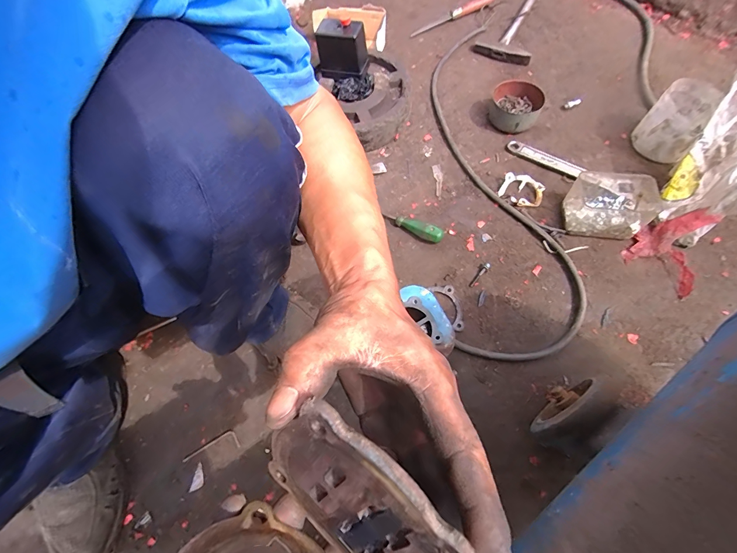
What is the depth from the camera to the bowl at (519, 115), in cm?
73.0
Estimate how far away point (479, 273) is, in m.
0.598
